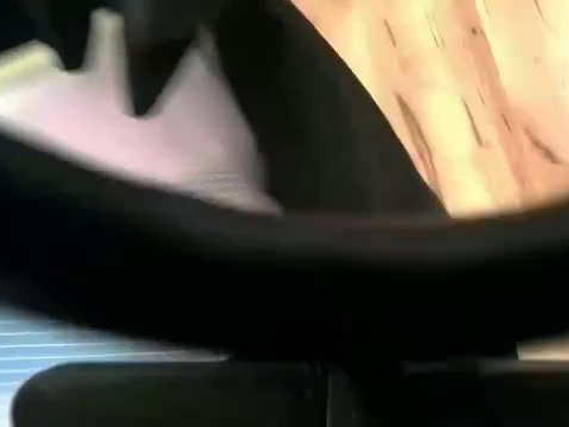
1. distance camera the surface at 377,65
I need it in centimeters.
Approximately 24.7 centimeters
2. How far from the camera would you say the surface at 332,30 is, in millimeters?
Approximately 251 millimeters
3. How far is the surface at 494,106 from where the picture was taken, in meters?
Approximately 0.245 meters
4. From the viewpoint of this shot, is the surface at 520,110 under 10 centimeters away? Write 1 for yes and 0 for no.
0
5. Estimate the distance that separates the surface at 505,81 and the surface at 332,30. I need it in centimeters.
Approximately 12.0 centimeters
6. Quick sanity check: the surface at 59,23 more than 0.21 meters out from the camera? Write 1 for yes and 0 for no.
0
